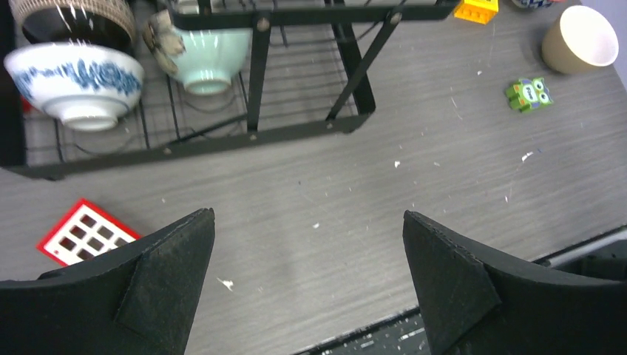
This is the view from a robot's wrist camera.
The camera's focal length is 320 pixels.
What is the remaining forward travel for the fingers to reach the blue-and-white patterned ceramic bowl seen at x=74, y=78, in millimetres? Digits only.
177

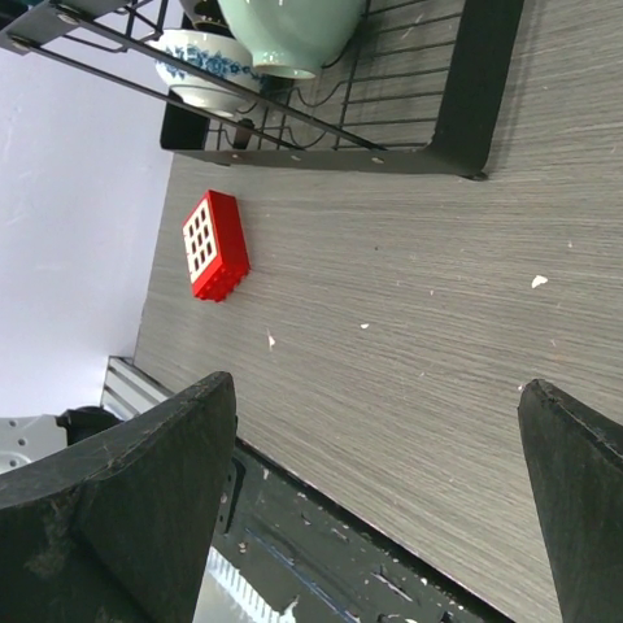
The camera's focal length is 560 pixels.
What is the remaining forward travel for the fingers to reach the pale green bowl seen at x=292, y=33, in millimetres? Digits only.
343

